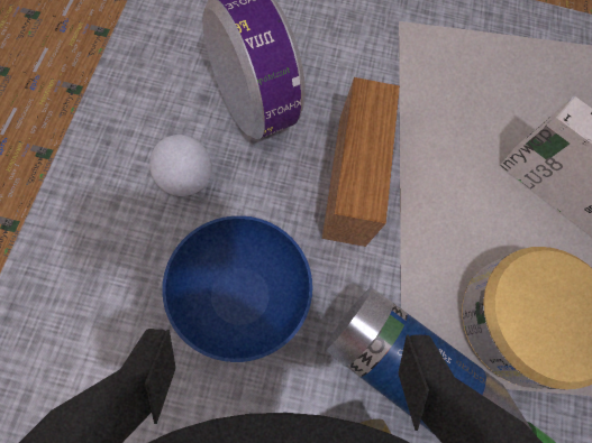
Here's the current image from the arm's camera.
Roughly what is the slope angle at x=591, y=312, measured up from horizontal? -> 0°.
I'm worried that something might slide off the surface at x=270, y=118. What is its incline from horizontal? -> 83°.
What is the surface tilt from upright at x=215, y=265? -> 57°.
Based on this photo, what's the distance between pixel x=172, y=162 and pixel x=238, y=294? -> 4in.
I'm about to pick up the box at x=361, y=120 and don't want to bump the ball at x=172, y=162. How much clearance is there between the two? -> 3in.
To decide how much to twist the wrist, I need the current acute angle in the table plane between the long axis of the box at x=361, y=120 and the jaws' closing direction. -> 82°.
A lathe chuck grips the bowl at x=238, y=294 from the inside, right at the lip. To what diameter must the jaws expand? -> 3in.
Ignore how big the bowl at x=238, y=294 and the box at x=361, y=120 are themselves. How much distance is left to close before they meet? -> 1in.
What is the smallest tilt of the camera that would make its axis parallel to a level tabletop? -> 68°.
